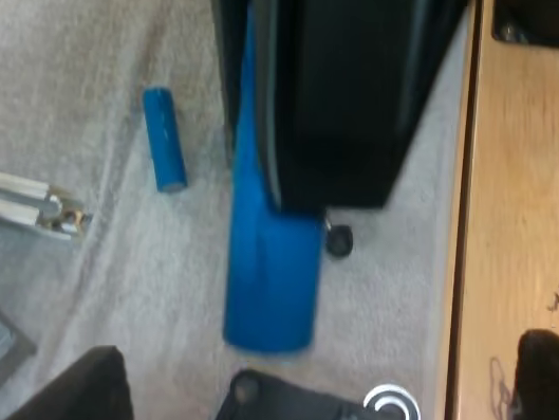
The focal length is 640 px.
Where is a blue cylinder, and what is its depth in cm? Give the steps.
Position in the image: (157, 101)
Opposite edges: (155, 88), (173, 190)
Size in pixels = √((173 - 155)² + (190 - 88)²) = 104 px
Real size ≈ 6.5 cm
Depth = focal length · real size / size in pixels = 640 · 6.5 / 104 = 40.0 cm
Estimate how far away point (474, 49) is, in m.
0.424
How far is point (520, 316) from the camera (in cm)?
36.3
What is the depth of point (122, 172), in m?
0.391
